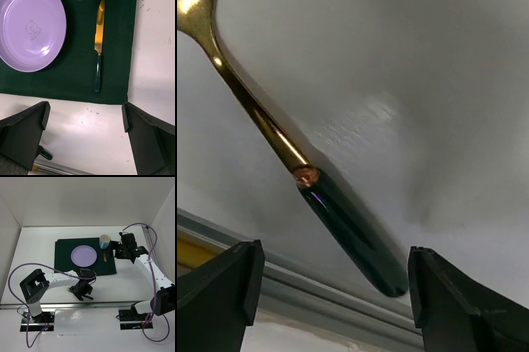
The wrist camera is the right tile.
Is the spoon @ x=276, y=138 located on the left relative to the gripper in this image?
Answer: yes
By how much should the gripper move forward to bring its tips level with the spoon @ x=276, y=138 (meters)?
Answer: ~0.008 meters
